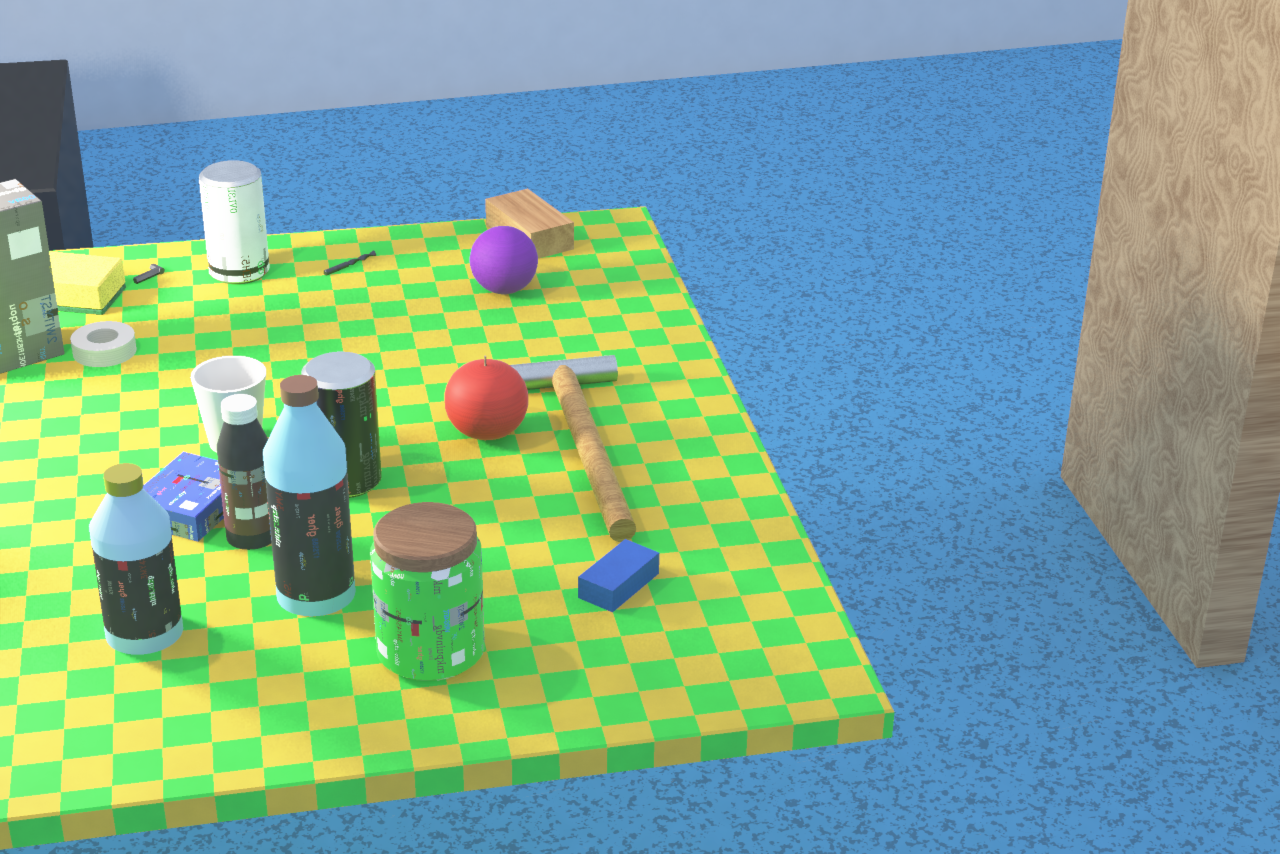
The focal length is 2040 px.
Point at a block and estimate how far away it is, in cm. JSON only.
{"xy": [618, 575], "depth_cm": 174.0}
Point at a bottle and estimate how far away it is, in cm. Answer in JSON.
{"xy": [135, 565], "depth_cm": 163.0}
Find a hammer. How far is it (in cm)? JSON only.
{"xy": [586, 429], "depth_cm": 194.0}
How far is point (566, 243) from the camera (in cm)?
231.9
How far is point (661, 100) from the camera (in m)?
4.884
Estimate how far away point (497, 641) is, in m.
1.696
